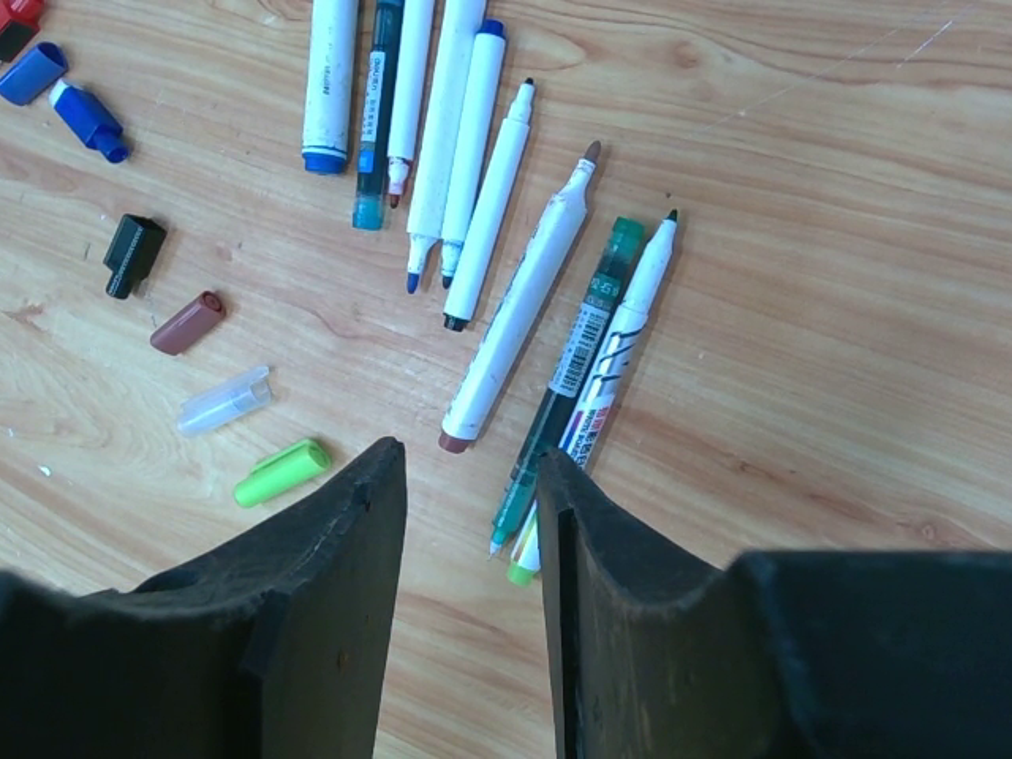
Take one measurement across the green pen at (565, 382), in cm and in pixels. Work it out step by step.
Physical span ≈ 11.9 cm
Edge pixels: (494, 553), (633, 222)
Apparent span = √((633 − 494)² + (553 − 222)²) = 359 px
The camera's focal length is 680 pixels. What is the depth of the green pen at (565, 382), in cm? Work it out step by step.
Depth = focal length × physical span / apparent span = 680 × 11.9 / 359 = 22.5 cm
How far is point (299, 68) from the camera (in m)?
0.248
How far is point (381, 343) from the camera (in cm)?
24.8
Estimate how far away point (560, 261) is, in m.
0.219
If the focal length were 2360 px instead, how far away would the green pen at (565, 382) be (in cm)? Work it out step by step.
Depth = focal length × physical span / apparent span = 2360 × 11.9 / 359 = 78.2 cm
